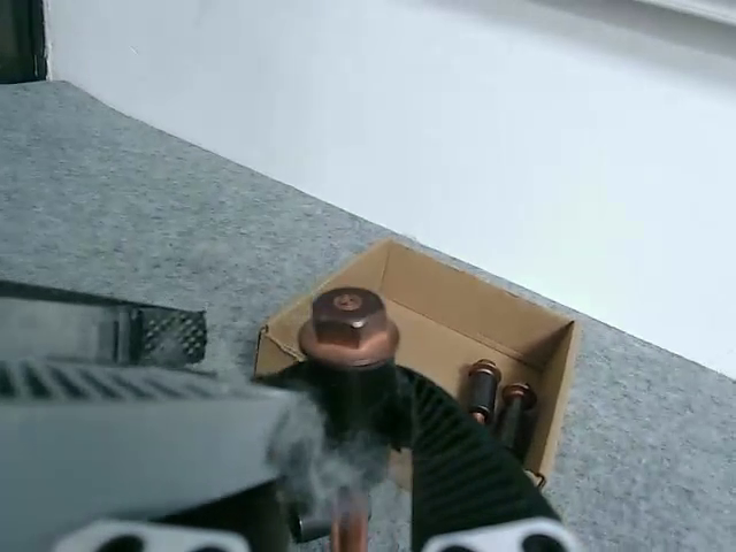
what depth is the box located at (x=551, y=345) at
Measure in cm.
It's roughly 36.0cm from the lens.

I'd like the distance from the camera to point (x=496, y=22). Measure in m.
About 0.408m from the camera.

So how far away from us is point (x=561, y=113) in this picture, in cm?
Maybe 41.3cm.

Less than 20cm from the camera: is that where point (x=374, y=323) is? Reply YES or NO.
YES

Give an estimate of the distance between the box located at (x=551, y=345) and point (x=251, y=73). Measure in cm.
Roughly 39.3cm.

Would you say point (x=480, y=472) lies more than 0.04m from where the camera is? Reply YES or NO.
YES

